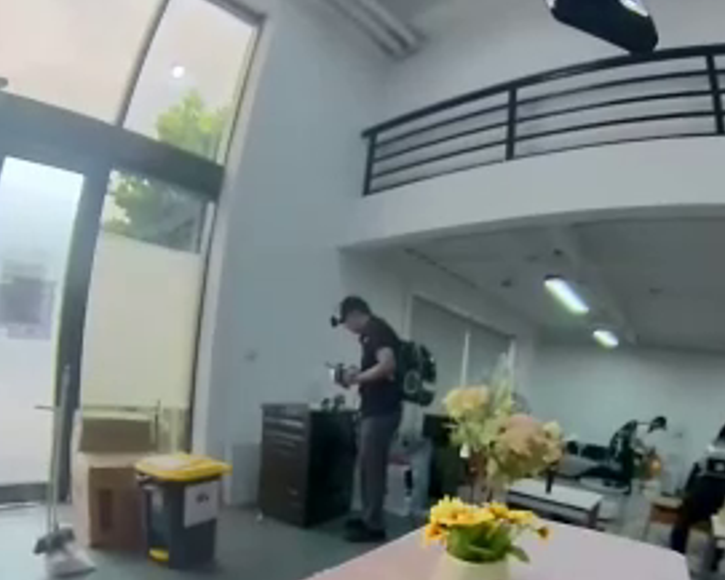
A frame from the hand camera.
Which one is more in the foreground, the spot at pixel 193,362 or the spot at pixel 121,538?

Going with the spot at pixel 121,538.

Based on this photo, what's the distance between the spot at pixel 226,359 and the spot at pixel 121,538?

My estimate is 4.9 feet.

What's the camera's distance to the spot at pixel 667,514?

Roughly 9.6 feet.

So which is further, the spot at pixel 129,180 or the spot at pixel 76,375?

The spot at pixel 129,180 lies farther out.

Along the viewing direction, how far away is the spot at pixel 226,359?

9.9 feet, roughly.

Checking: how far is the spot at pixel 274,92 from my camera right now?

The spot at pixel 274,92 sits about 11.6 feet away.

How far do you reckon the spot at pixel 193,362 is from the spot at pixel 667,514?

My estimate is 15.3 feet.

